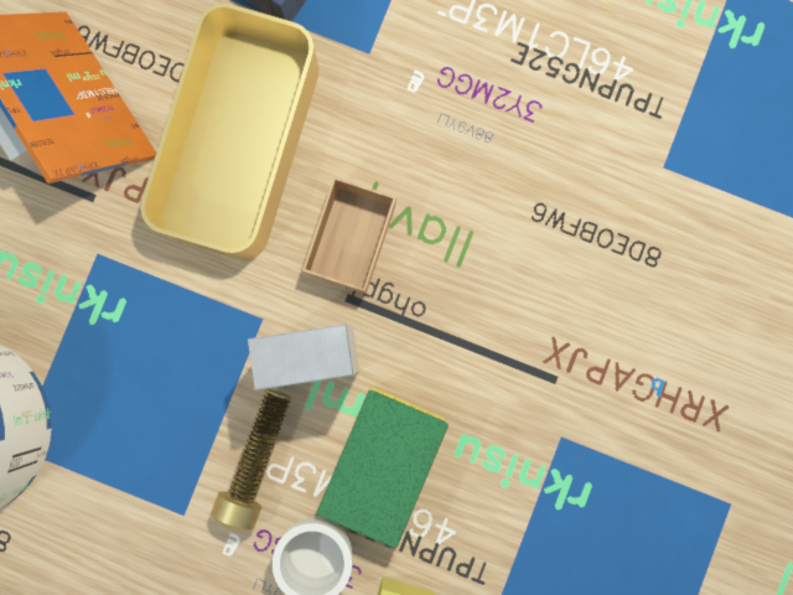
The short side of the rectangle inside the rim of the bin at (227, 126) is 7.3cm.
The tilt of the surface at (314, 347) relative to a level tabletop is 0°.
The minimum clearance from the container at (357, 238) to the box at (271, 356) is 2.5cm.
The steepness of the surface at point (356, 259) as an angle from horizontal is 0°.
